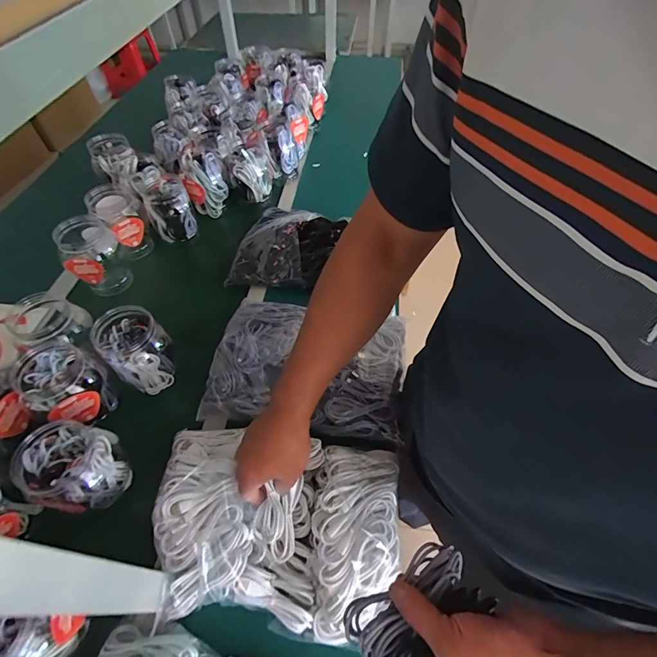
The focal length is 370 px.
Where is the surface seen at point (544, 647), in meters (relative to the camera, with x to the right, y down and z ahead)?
(0.156, 0.229, 0.268)

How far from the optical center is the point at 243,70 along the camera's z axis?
4.174ft

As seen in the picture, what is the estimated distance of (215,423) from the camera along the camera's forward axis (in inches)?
25.32

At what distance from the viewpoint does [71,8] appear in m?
0.290

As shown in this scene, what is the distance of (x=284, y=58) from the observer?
125.0 centimetres

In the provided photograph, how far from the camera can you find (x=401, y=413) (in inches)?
22.60

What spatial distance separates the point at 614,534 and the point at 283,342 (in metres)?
0.519

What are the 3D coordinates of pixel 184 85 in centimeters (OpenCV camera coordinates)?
(-44.2, -74.3, 114.0)

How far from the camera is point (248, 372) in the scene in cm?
65.6

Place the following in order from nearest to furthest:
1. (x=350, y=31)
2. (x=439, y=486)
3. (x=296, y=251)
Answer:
(x=439, y=486), (x=296, y=251), (x=350, y=31)

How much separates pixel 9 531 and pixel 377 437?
521 millimetres

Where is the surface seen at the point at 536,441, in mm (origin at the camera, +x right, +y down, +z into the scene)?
(131, 72, 235)

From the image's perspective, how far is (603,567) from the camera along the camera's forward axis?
0.238m

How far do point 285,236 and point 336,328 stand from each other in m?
0.466

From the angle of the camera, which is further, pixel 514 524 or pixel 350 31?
pixel 350 31

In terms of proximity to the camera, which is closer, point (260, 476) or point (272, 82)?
point (260, 476)

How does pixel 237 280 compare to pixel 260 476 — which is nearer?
pixel 260 476

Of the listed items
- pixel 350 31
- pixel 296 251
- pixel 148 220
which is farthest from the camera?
pixel 350 31

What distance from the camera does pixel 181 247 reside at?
0.938m

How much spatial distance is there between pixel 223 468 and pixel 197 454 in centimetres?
5.4

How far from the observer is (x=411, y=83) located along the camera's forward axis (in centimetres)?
28.2

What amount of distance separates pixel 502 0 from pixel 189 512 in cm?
59.7

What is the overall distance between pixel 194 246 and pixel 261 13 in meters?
2.075
